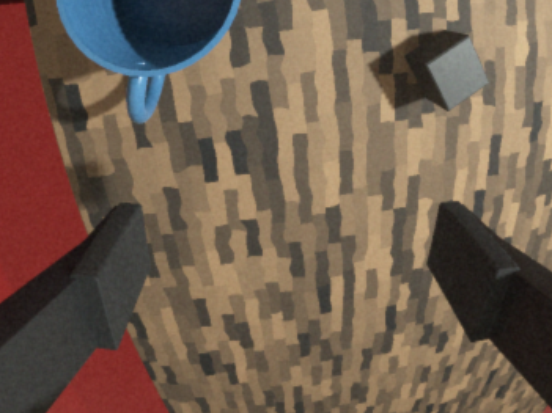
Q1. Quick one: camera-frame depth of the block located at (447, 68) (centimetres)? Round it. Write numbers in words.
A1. Twenty-four centimetres.

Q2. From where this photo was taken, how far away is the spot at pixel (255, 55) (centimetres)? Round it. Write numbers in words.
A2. Twenty-seven centimetres.

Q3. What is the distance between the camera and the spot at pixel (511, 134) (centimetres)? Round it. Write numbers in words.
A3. Thirty-two centimetres.

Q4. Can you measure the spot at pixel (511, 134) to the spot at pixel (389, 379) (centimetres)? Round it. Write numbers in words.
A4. Thirty-three centimetres.

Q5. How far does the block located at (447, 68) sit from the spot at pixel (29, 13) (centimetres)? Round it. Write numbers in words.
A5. Thirty-one centimetres.

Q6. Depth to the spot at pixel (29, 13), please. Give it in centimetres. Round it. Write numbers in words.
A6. Twenty-three centimetres.

